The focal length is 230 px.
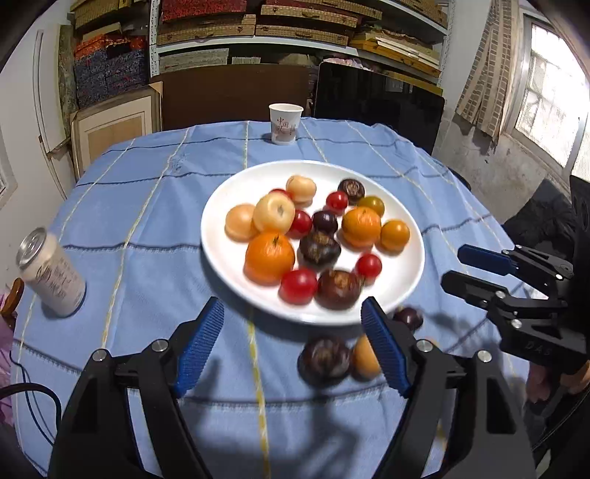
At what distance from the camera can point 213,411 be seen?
134mm

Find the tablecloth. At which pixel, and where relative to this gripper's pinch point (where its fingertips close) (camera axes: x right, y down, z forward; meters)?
[148,206], offset (-0.213, -0.089, 0.156)

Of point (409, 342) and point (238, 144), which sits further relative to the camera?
point (238, 144)

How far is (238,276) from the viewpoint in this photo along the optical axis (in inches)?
8.17

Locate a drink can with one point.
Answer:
[50, 273]

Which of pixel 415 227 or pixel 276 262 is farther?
pixel 415 227

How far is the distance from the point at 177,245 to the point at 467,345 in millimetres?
360

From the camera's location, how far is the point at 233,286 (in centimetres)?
17.6

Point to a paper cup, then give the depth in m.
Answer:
[285,123], 0.425 m

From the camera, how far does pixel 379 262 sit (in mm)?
221

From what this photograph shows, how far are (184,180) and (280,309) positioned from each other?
0.28 m

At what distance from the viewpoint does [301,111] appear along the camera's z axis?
417 millimetres

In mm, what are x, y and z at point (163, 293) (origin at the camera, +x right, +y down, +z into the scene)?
(-130, 51, 199)

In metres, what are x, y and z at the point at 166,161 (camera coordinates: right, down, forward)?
(-0.251, -0.163, 0.383)

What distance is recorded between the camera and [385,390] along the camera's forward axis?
6.21 inches

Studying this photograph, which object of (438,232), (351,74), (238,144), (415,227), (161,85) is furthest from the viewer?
(351,74)

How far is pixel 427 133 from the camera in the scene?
1.33 meters

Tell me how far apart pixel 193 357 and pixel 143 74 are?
1.49 m

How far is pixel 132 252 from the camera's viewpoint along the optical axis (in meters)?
0.23

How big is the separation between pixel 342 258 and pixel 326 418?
6.60 inches

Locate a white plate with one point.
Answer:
[229, 206]
